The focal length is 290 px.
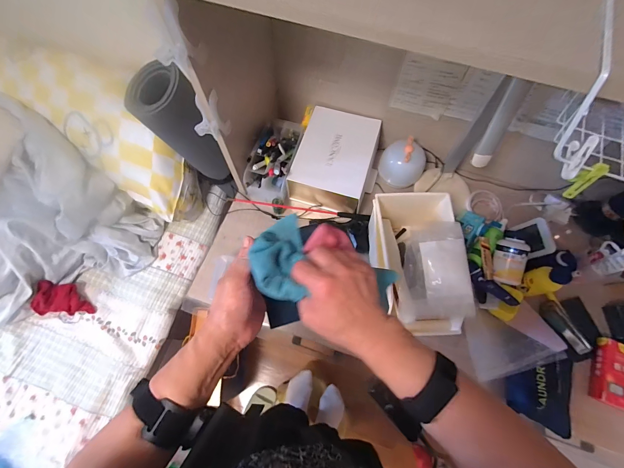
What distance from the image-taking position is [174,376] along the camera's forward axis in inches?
11.66

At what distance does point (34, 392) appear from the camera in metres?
0.911

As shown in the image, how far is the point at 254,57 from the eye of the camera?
61.5cm

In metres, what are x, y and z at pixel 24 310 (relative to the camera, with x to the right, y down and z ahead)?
(-0.938, 0.250, 0.957)

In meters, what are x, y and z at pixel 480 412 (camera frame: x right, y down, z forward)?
(0.154, 0.163, 0.268)

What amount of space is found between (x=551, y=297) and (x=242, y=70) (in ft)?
2.823

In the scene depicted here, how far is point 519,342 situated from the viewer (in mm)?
636

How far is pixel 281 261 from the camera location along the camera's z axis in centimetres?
34.0

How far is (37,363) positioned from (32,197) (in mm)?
532

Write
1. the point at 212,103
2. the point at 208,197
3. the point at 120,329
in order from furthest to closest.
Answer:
1. the point at 208,197
2. the point at 120,329
3. the point at 212,103

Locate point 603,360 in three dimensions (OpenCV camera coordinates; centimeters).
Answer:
(62.7, 27.2, 63.1)

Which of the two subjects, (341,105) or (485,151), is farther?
(341,105)

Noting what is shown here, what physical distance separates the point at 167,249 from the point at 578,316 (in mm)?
1212

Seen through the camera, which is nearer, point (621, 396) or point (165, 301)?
point (621, 396)

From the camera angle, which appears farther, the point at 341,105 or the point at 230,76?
the point at 341,105

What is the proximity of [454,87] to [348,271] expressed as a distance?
1.773 ft

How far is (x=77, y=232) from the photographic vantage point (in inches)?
37.03

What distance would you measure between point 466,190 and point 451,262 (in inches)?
13.20

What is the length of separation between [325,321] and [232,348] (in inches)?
4.35

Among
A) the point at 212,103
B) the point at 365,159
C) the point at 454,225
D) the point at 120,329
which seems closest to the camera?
the point at 212,103

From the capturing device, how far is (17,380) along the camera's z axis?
0.912 metres

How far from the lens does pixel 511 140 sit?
2.448 ft

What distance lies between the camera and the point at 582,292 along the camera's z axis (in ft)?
2.338
